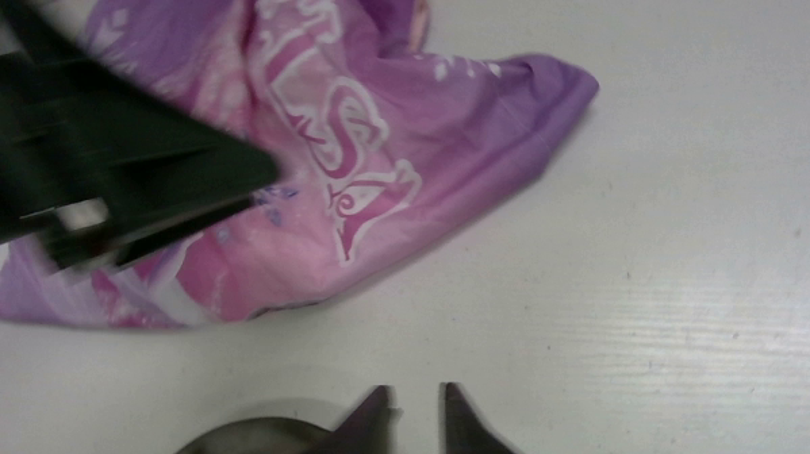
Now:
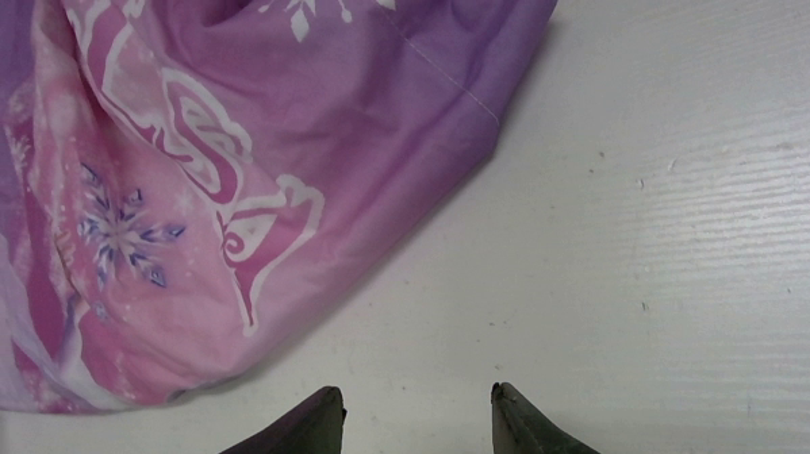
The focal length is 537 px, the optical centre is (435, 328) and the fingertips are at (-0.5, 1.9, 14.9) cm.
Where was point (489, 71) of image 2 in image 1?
[552, 124]
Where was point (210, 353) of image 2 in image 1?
[307, 277]
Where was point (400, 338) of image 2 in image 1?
[458, 284]
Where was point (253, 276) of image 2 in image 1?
[359, 225]
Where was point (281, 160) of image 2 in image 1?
[405, 149]
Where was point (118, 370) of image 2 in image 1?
[215, 286]
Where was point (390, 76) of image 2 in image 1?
[484, 115]
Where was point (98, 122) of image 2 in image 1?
[251, 106]
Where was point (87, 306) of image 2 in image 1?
[201, 234]
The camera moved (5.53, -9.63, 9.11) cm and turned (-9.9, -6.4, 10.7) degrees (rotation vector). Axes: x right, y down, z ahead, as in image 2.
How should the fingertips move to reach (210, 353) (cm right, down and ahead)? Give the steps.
Match in image 1: (307, 277)
Lens distortion: small
Corrected for the turn = (307, 277) rotated by (9.9, 6.4, -10.7) degrees = (350, 203)
Disparity in y = 203 - 353 = -150 px
Pixels from centre = 203 - 328 = -125 px
Depth = (focal length * move down - pixels from centre * move ahead) / disparity = (537 * (-9.63) - (-125) * 9.11) / (-150) = (-5171.31 - (-1138.75)) / (-150) = -4032.56 / (-150) = 26.9 cm
Right of the camera = (x - centre x) * depth / focal length = (210 - 435) * 26.9 / 537 = -11.3 cm
Down from the camera = (y - centre y) * depth / focal length = (353 - 328) * 26.9 / 537 = 1.3 cm
From the fingertips = (right, down, depth) - fingertips = (-11.3, 1.3, 26.9) - (-0.5, 1.9, 14.9) = (-10.8, -0.6, 12.0) cm
If I closed now, would that point be between the fingertips? no
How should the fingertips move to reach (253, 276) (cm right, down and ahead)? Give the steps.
Match in image 1: (359, 225)
Lens distortion: small
Corrected for the turn = (359, 225) rotated by (9.9, 6.4, -10.7) degrees = (390, 138)
Disparity in y = 138 - 276 = -138 px
Pixels from centre = 138 - 328 = -190 px
Depth = (focal length * move down - pixels from centre * move ahead) / disparity = (537 * (-9.63) - (-190) * 9.11) / (-138) = (-5171.31 - (-1730.9)) / (-138) = -3440.41 / (-138) = 24.9 cm
Right of the camera = (x - centre x) * depth / focal length = (253 - 435) * 24.9 / 537 = -8.4 cm
Down from the camera = (y - centre y) * depth / focal length = (276 - 328) * 24.9 / 537 = -2.4 cm
From the fingertips = (right, down, depth) - fingertips = (-8.4, -2.4, 24.9) - (-0.5, 1.9, 14.9) = (-7.9, -4.3, 10.0) cm
If I closed now, would that point be between the fingertips? no
